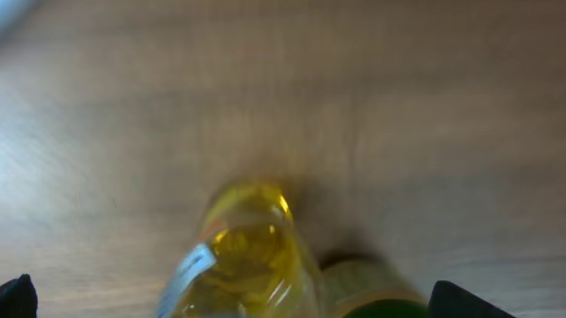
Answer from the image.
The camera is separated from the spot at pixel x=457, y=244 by 249 millimetres.
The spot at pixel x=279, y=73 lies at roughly 236 millimetres from the camera.
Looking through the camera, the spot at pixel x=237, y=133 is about 236 millimetres away.
